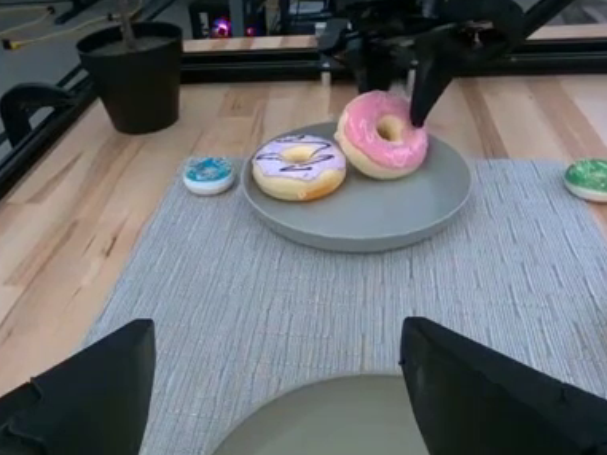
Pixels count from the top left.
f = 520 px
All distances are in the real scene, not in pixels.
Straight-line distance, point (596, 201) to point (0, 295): 48.6 cm.
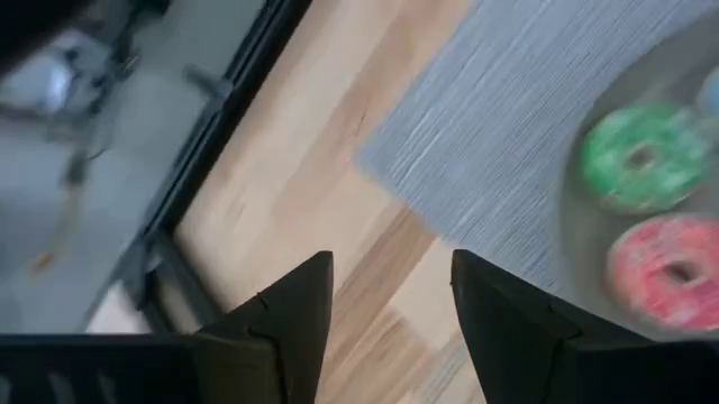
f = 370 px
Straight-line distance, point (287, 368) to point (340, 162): 22.2 cm.
